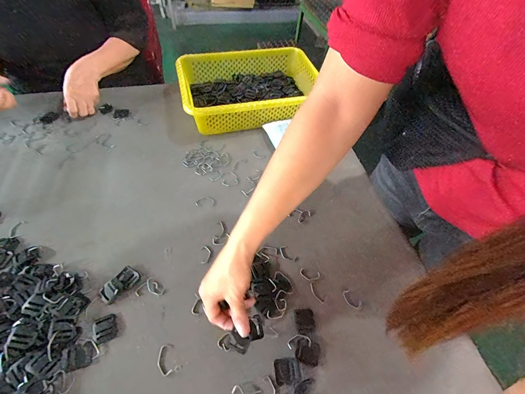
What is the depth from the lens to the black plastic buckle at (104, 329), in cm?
38.0
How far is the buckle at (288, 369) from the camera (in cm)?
36.1
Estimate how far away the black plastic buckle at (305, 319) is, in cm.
40.3
